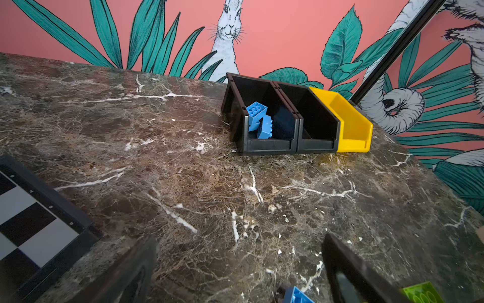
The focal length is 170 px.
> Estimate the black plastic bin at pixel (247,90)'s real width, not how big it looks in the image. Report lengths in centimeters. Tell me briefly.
Around 17.8 cm across.
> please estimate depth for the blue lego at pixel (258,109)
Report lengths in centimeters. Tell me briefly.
Around 37.3 cm.
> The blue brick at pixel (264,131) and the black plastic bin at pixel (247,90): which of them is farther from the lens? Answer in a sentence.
It would be the black plastic bin.
